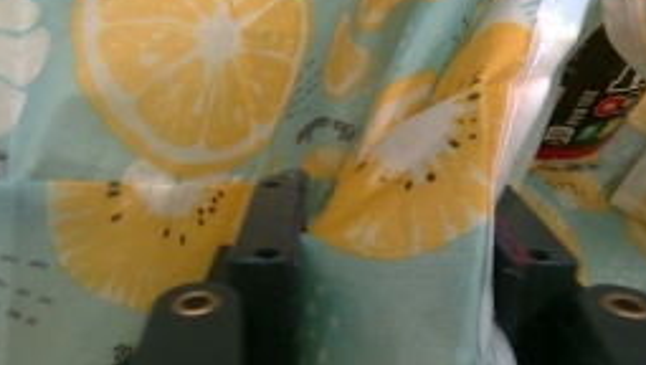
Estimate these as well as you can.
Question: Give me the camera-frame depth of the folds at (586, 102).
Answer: 7.1in

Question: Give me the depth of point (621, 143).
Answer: 7.6in

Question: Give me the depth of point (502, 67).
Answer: 3.4in

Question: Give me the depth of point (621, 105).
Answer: 7.1in

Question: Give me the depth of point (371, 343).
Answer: 2.9in

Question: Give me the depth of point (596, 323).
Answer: 2.5in

